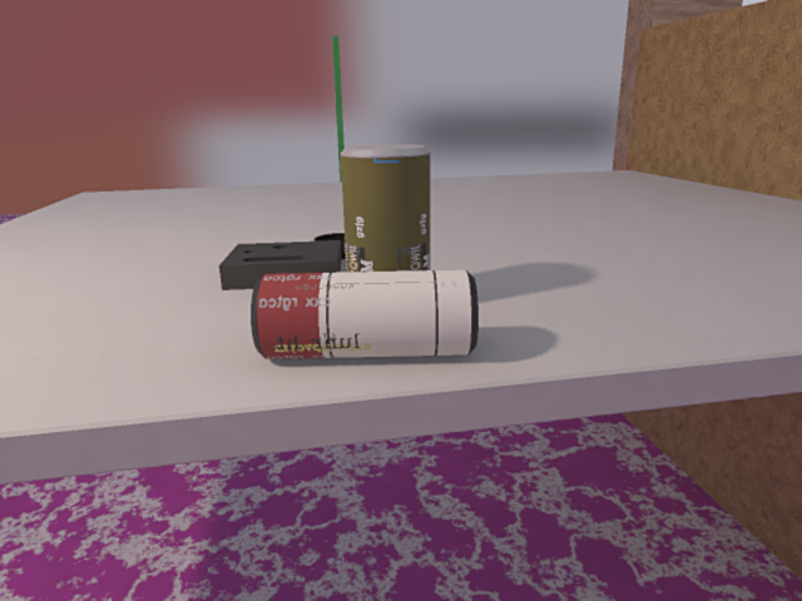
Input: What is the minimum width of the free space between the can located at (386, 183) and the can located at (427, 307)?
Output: About 1.4 in
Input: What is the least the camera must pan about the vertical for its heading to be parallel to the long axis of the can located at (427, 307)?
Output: About 90°
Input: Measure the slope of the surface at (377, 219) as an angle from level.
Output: About 90°
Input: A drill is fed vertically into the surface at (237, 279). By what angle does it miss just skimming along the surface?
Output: About 0°
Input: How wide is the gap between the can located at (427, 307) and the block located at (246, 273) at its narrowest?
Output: About 4.7 in
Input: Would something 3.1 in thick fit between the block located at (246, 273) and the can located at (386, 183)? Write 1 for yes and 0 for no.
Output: 0
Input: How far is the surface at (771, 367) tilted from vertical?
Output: About 0°
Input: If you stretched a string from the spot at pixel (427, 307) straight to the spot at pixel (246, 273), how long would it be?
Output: About 8.9 in
